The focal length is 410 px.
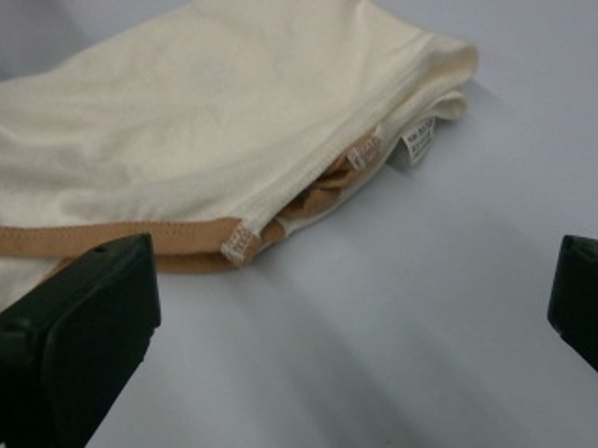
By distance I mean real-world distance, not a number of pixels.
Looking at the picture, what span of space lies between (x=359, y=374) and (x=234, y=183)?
89 mm

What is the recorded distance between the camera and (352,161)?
0.14 metres

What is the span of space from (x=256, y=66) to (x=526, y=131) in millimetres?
127

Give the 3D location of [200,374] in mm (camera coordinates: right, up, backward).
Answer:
(-34, -52, -143)

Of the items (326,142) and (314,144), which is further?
(314,144)

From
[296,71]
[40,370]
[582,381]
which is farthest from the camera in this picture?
[296,71]

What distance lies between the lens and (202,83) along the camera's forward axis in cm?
20.1

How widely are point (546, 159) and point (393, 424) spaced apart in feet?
0.38

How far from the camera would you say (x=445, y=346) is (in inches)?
5.24

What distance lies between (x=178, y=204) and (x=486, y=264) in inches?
4.77

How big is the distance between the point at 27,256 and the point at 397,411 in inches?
5.60

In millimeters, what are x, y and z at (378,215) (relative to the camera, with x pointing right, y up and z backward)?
(31, 3, -157)

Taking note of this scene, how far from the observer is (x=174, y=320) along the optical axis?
15.2 cm

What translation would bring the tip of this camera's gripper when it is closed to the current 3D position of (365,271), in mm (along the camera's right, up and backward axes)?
(10, -11, -36)

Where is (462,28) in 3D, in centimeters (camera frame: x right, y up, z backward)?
(7.9, 9.5, -19.2)

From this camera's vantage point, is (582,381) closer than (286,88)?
Yes

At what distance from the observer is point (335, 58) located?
0.644ft

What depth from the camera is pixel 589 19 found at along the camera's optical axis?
18.3 cm

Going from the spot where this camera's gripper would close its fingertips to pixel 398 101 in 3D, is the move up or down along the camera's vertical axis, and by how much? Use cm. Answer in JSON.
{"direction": "up", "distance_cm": 5.0}

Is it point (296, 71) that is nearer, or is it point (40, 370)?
point (40, 370)

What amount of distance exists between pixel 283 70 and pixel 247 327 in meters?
0.12

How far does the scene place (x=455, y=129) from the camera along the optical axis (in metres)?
0.17

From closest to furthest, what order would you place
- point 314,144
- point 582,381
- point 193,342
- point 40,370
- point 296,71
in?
point 40,370 → point 582,381 → point 193,342 → point 314,144 → point 296,71

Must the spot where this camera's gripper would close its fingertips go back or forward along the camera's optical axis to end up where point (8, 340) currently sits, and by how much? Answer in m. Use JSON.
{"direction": "back", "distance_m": 0.057}

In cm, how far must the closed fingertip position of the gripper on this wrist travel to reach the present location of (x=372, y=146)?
4.3

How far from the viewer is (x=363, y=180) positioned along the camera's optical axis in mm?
155

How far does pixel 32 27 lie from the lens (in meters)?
0.25
